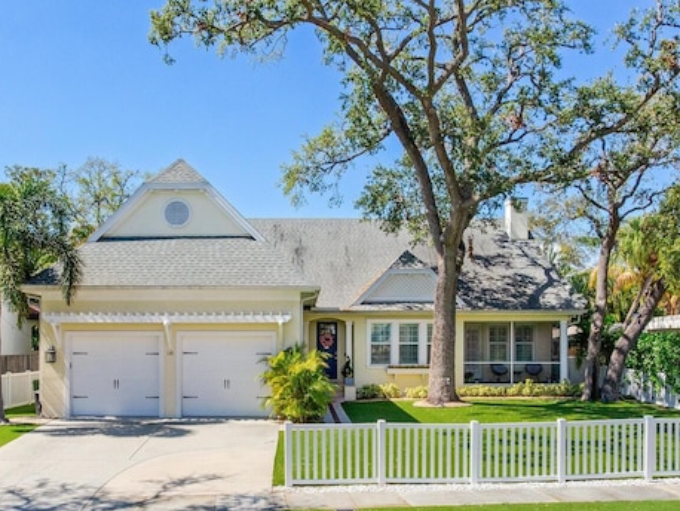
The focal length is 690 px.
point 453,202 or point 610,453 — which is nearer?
point 610,453

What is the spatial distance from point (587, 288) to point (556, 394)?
440 inches

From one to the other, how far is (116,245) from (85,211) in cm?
2057

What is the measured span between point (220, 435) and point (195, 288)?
13.5 feet

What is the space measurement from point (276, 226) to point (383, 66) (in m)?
10.1

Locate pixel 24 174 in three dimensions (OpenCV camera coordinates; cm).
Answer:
(-1630, -417, 3593)

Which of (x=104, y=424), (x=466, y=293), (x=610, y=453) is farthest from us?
(x=466, y=293)

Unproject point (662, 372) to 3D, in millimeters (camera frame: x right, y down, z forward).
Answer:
(9537, 3447, 20471)

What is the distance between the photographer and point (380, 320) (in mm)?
22902

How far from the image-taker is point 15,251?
15.5m

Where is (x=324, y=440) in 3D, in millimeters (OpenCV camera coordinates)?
(-248, 2931, 10912)

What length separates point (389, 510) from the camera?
962 centimetres

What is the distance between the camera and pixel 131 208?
64.0 feet

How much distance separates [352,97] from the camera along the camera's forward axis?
2228cm

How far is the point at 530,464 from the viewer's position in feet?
39.5

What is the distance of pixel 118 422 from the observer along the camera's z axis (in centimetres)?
1682

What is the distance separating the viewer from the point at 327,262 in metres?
25.3

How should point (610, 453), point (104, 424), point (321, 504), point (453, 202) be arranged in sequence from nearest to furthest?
point (321, 504)
point (610, 453)
point (104, 424)
point (453, 202)

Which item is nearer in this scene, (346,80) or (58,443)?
(58,443)

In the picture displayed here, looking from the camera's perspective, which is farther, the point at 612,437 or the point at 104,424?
the point at 104,424

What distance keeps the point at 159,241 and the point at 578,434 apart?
12126mm

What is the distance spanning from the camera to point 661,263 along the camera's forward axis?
63.5ft

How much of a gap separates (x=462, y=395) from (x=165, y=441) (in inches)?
439
